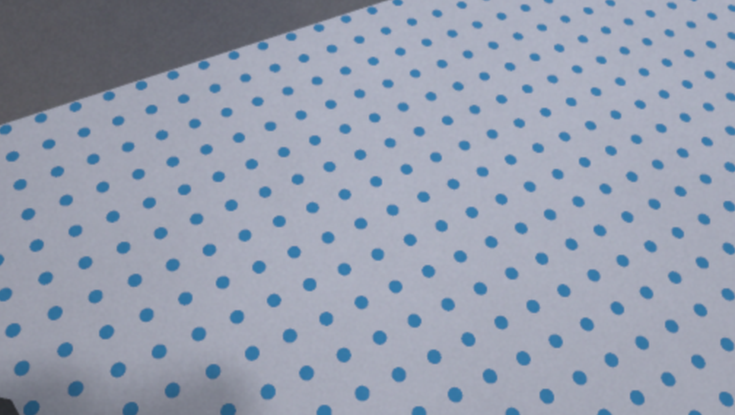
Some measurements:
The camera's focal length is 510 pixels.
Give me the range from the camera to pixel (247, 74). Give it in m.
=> Maybe 0.251 m.
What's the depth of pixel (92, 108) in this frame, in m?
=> That's 0.234 m.
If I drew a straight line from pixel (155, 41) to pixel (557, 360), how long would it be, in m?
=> About 1.322 m.
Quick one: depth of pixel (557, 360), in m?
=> Pixel (557, 360) sits about 0.202 m away.
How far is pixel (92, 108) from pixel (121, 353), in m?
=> 0.118 m
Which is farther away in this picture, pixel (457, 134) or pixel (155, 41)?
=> Pixel (155, 41), it's more distant.
